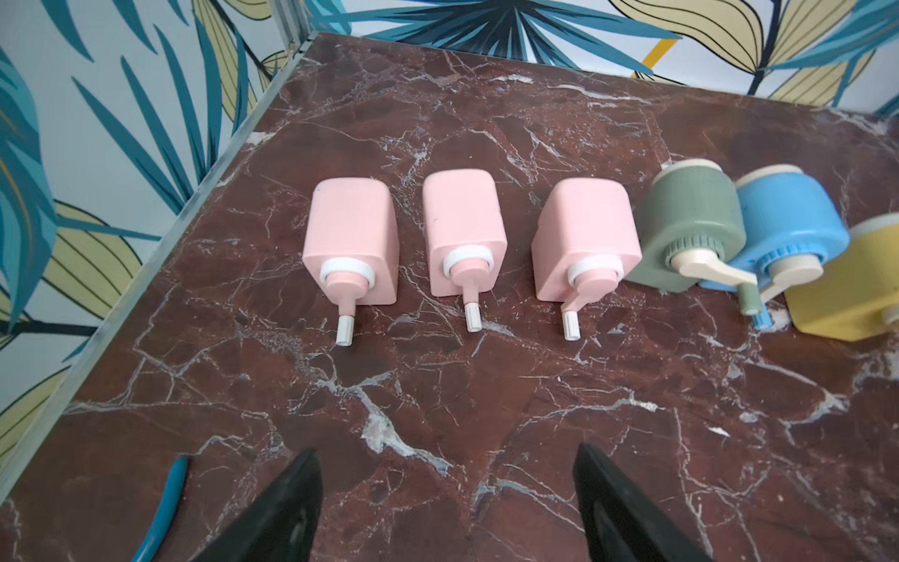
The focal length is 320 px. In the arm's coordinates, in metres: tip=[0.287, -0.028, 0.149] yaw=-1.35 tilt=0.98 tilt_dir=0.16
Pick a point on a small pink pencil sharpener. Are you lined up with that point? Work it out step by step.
Small pink pencil sharpener: at (351, 248)
Spot straight below the gripper: (431, 463)
Offset right in the image ≈ -0.056 m
Offset up in the image ≈ 0.111 m
Image right, in the arm's axes = (cos(yaw), sin(yaw)) = (cos(-1.35), sin(-1.35)) = (0.219, -0.976)
Image up, in the arm's axes = (-sin(yaw), cos(yaw)) = (0.976, 0.219)
Move = offset right × image right + offset up × image up = -0.056 × (0.219, -0.976) + 0.111 × (0.976, 0.219) = (0.096, 0.079) m
Target = tip + move = (0.287, -0.028) + (0.096, 0.079) = (0.383, 0.051) m
Length of the move = √(0.096² + 0.079²) = 0.124 m
Lined up (within 0.02 m)? 0.124 ≥ 0.02, so no
